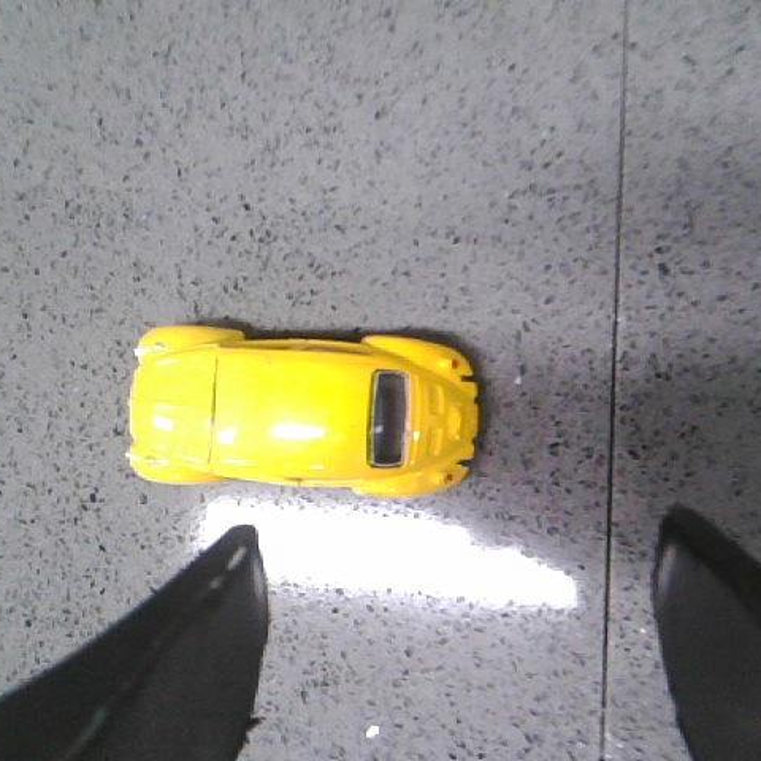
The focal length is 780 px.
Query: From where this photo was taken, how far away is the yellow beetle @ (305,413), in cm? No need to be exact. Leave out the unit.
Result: 21
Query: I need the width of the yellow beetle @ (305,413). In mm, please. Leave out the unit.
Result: 41
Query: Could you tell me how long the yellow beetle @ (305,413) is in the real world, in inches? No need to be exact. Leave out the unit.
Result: 4
